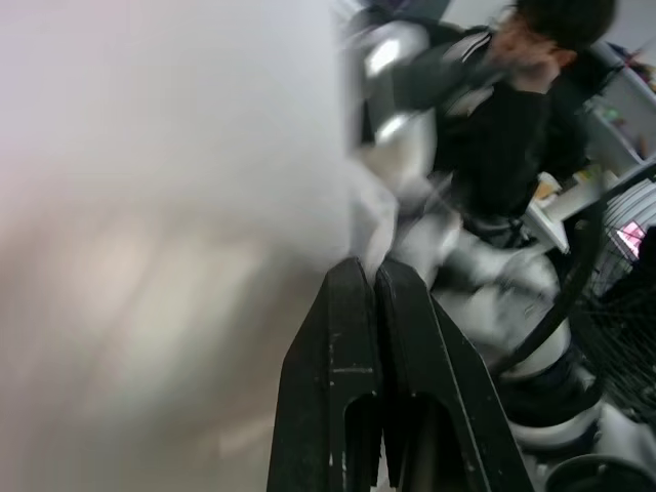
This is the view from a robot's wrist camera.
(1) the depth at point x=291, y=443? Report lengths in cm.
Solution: 5.6 cm
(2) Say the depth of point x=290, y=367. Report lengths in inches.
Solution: 2.6 in
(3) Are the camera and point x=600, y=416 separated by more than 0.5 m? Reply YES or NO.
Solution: NO
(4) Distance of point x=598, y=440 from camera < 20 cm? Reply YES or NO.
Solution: NO
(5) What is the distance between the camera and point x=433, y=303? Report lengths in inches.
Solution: 3.0 in
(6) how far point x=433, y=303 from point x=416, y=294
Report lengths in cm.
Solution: 0.4 cm
